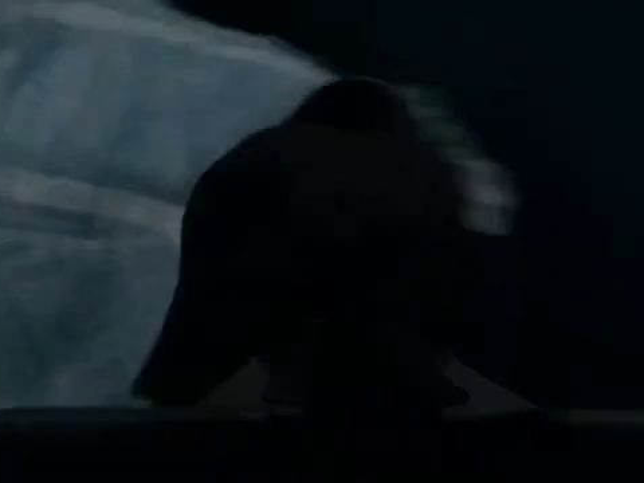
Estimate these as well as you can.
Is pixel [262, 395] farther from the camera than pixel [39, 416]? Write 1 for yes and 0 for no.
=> 1
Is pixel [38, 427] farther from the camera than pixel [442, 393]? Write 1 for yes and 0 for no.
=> 0
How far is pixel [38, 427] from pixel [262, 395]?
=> 32 millimeters
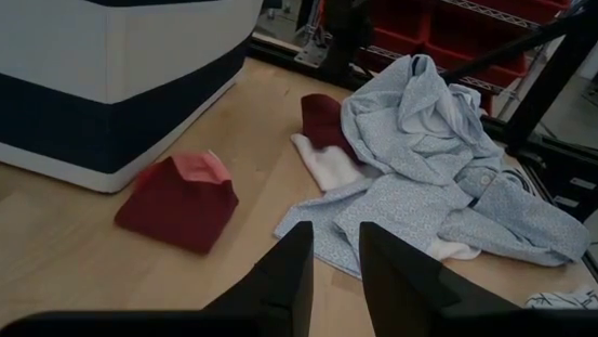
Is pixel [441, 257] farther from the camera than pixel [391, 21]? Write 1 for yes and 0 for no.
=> 0
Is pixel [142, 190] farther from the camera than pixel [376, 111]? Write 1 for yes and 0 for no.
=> 0
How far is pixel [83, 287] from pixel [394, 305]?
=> 225 millimeters
